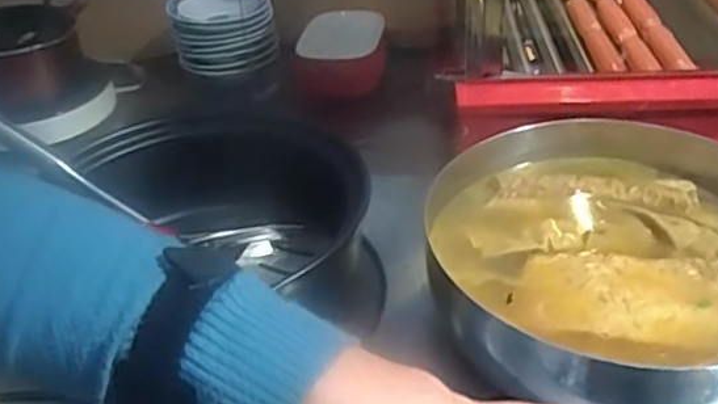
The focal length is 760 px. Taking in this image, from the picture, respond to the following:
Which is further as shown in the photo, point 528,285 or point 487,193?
point 487,193

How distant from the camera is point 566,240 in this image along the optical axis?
0.610 meters

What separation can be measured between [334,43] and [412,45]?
17.1 cm

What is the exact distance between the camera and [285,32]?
1.232 metres

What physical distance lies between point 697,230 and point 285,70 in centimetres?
79.6

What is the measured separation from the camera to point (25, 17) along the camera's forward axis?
4.040 feet

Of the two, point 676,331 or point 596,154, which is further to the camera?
point 596,154

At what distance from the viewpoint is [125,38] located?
1.348 metres

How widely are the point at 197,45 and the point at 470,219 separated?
2.498 feet

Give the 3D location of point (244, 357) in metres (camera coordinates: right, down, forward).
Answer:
(-0.044, 0.059, 0.296)

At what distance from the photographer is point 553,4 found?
1048 mm

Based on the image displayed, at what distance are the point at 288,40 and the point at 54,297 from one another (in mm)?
989

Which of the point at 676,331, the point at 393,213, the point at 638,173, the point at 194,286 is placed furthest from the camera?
the point at 393,213

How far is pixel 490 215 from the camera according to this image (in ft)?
2.138

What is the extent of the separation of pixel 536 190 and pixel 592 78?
17.7 cm

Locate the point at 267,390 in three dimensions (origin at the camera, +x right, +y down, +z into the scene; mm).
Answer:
(-34, 70, 290)

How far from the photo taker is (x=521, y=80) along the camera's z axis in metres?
0.767

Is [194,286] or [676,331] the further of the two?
[676,331]

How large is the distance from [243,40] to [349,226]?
74.7 centimetres

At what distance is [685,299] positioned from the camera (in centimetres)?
54.8

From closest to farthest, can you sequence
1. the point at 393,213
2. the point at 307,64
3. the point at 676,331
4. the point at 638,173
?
the point at 676,331 < the point at 638,173 < the point at 393,213 < the point at 307,64

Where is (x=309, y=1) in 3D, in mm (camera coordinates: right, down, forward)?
(-83, -334, 1241)

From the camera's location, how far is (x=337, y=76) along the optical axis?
3.967ft
